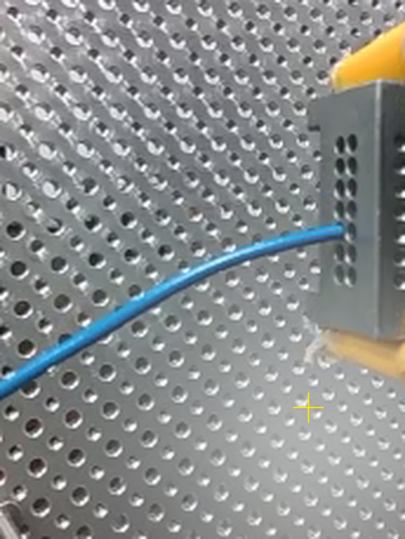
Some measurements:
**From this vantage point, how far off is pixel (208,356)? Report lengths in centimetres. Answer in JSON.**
{"answer_cm": 41.5}

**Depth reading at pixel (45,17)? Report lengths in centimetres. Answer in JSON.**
{"answer_cm": 36.9}

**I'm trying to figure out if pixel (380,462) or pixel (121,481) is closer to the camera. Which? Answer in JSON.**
{"answer": "pixel (121,481)"}

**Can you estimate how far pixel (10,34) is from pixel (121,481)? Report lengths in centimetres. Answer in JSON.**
{"answer_cm": 24.2}

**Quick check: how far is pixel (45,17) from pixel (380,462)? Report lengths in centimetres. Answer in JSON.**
{"answer_cm": 33.8}

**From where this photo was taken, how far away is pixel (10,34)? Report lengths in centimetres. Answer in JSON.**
{"answer_cm": 36.1}

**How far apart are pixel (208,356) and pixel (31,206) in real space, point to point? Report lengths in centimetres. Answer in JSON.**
{"answer_cm": 13.1}

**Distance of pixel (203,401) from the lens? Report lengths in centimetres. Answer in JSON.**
{"answer_cm": 41.1}

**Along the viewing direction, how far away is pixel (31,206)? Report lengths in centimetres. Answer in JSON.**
{"answer_cm": 37.0}

